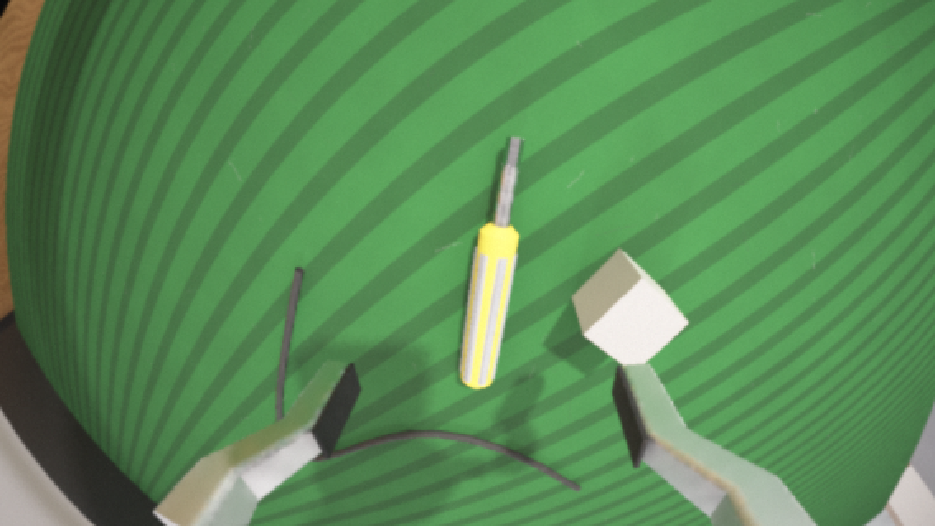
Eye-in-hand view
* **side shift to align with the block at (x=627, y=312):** Right by 48 mm.
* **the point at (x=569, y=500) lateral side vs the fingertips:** Right.
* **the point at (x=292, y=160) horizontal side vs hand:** Left.
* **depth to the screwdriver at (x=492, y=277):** 132 mm.
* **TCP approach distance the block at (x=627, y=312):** 29 mm.
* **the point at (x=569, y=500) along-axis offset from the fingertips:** 59 mm.
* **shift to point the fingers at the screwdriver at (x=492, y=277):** Right by 1 mm; up by 12 mm.
